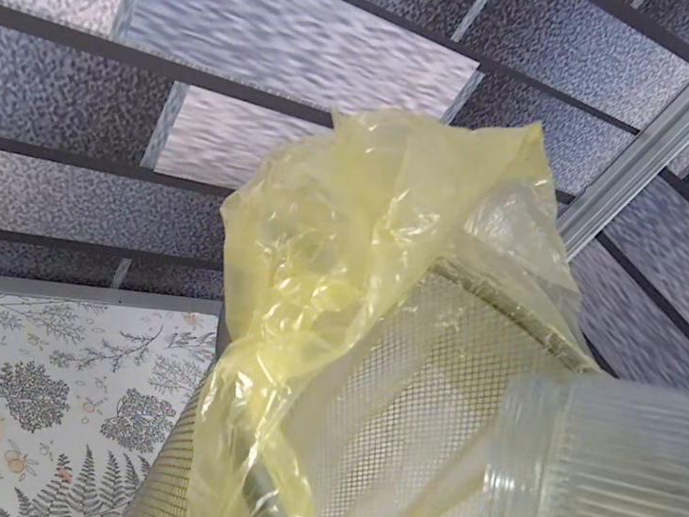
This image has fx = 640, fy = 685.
Q: The spot at pixel x=531, y=78 further away than the spot at pixel x=173, y=207? Yes or no?
A: Yes.
Q: Could you estimate how far the spot at pixel x=47, y=169 is from the camera? I need it in mm. A rough figure will do.
A: 496
Q: Please determine whether the spot at pixel x=639, y=335 is closer to the camera than the spot at pixel x=644, y=420. Yes or no?
A: No.
